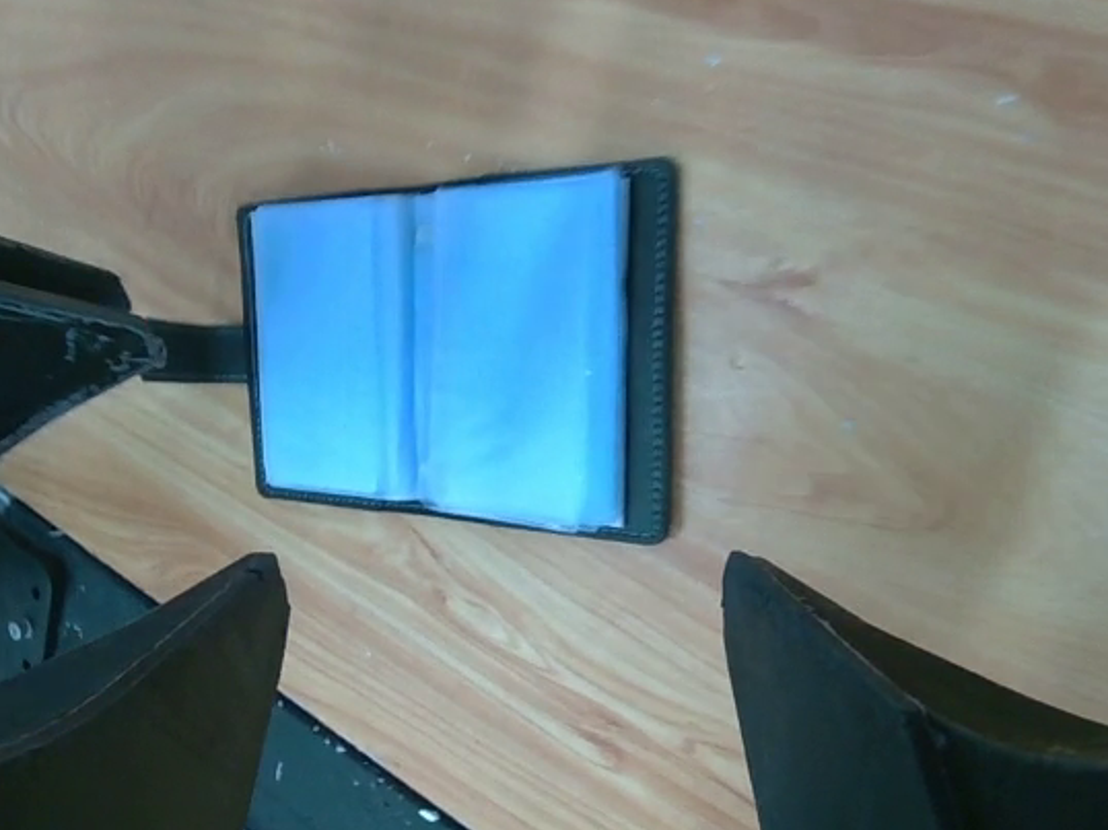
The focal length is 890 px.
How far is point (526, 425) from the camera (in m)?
0.26
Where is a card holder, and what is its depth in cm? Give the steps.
Location: (458, 357)
Edges: (458, 182), (458, 517)
Span in the image = 517 - 182 = 335 px
Real span ≈ 9.9 cm
Distance = focal length × real span / span in the image = 890 × 9.9 / 335 = 26.3 cm
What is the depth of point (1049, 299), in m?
0.19
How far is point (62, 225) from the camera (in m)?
0.37
